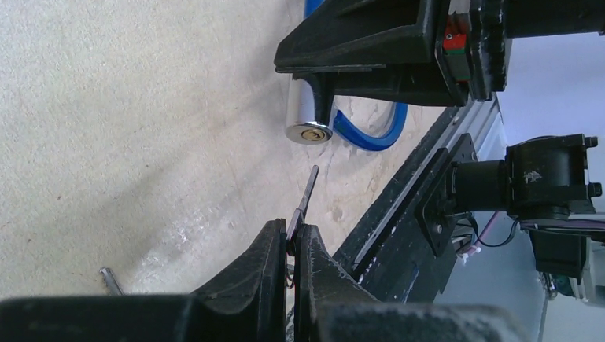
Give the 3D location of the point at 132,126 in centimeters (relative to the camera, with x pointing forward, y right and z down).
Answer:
(17.2, -8.5, -2.3)

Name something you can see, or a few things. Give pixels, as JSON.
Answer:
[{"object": "single key", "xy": [308, 192]}]

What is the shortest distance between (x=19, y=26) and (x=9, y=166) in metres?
0.059

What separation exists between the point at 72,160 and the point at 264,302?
0.130m

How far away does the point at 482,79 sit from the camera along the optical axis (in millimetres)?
144

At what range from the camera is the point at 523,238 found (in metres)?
0.678

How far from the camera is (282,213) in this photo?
0.238 metres

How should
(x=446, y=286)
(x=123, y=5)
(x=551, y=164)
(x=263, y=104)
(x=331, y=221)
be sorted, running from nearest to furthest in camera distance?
(x=123, y=5), (x=263, y=104), (x=331, y=221), (x=551, y=164), (x=446, y=286)

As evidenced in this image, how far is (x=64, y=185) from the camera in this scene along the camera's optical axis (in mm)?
150

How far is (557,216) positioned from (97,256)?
1.280 ft

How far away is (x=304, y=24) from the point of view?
6.56 inches

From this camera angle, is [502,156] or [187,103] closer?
[187,103]

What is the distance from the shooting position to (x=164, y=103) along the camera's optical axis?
184 millimetres

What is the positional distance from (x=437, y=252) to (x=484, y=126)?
0.289 m

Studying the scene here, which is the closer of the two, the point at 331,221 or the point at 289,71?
the point at 289,71

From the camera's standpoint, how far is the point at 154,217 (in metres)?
0.176

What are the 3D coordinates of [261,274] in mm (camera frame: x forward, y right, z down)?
(87, -10, 27)

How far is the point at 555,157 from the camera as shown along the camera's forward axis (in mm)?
329
